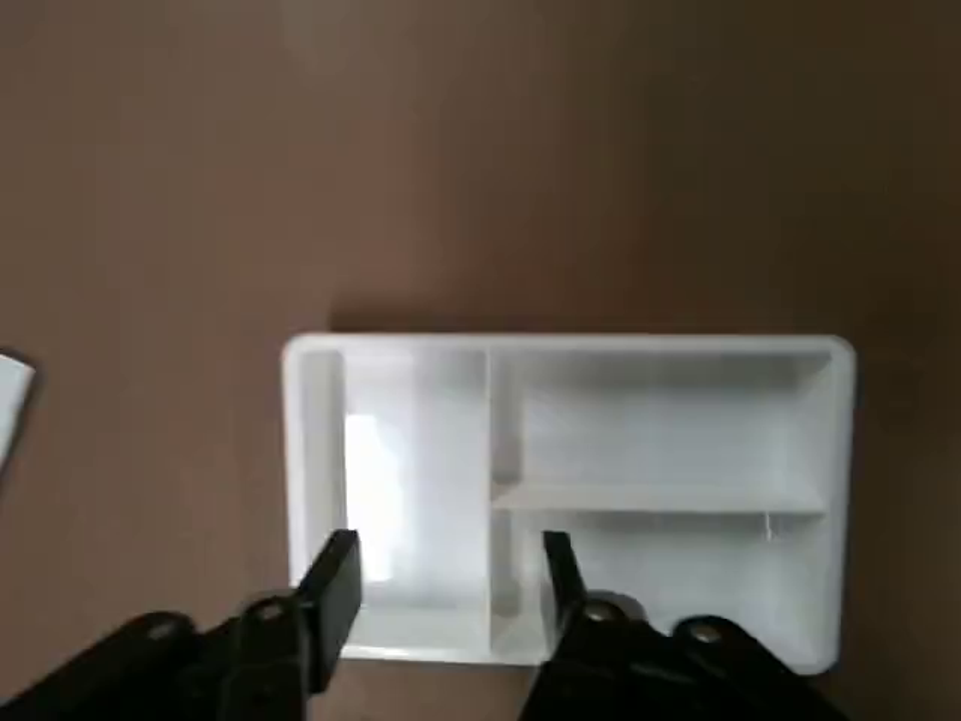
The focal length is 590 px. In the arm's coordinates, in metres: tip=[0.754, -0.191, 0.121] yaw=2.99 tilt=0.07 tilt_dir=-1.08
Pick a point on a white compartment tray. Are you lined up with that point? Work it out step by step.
White compartment tray: pixel (661, 436)
Where the gripper would land: (480, 461)
Offset right in the picture ≈ 0.083 m
Offset up in the picture ≈ 0.013 m
Picture right, in the arm's axes = (cos(yaw), sin(yaw)) = (cos(2.99), sin(2.99)) = (-0.989, 0.151)
Picture up, in the arm's axes = (-sin(yaw), cos(yaw)) = (-0.151, -0.989)
Move = offset right · picture right + offset up · picture up = 0.083 · (-0.989, 0.151) + 0.013 · (-0.151, -0.989) = (-0.084, 0.000) m
New position = tip + move = (0.754, -0.191) + (-0.084, 0.000) = (0.670, -0.191) m
Length of the move = √((-0.084)² + 0.000²) = 0.084 m
Lined up (within 0.02 m)? 0.084 ≥ 0.02, so no
